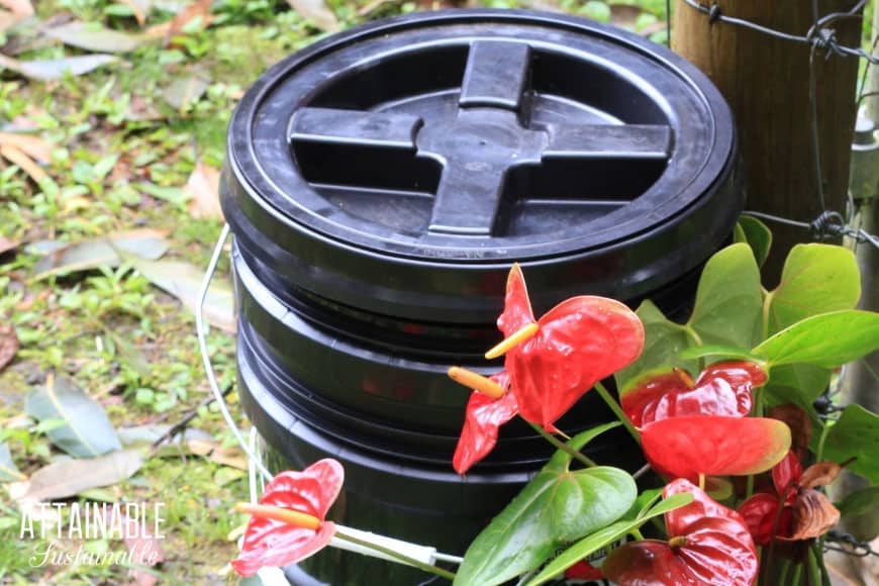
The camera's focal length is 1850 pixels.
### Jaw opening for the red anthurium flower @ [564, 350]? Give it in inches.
3.0 in

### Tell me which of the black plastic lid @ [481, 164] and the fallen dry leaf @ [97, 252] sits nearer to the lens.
the black plastic lid

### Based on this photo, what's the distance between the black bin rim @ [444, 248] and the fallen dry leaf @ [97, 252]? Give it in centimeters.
82.1 cm

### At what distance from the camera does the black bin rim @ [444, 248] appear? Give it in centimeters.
103.8 cm

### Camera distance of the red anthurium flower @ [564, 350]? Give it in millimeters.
973 mm

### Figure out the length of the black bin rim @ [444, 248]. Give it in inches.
11.8 in

